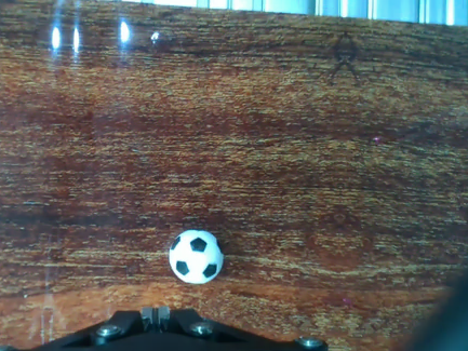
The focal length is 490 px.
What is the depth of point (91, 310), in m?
0.333
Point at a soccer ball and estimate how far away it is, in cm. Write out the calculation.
Location: (196, 256)
Opposite edges: (169, 257), (223, 257)
Size in pixels = 223 - 169 = 54 px
True size ~ 3.5 cm
Depth = focal length * true size / size in pixels = 490 * 3.5 / 54 = 31.8 cm
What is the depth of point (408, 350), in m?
0.345
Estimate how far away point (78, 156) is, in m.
0.338
